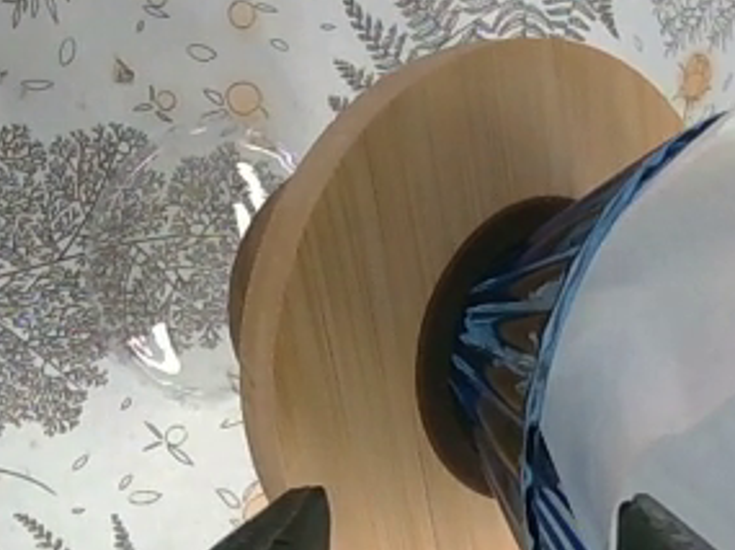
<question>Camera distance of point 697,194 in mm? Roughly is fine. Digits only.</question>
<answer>121</answer>
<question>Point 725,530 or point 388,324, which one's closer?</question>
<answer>point 725,530</answer>
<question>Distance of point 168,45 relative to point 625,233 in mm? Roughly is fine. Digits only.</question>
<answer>208</answer>
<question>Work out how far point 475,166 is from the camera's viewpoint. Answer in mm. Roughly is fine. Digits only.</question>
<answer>184</answer>
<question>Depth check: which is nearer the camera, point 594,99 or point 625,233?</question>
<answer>point 625,233</answer>
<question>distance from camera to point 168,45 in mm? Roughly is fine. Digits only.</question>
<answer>303</answer>
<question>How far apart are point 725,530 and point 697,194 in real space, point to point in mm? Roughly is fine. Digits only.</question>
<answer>50</answer>
